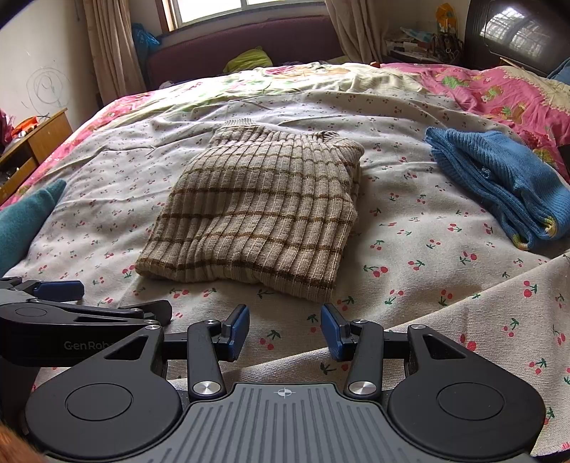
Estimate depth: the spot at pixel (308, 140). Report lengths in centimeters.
31.3
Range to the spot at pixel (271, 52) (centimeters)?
167.7
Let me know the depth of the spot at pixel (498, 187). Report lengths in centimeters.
20.6
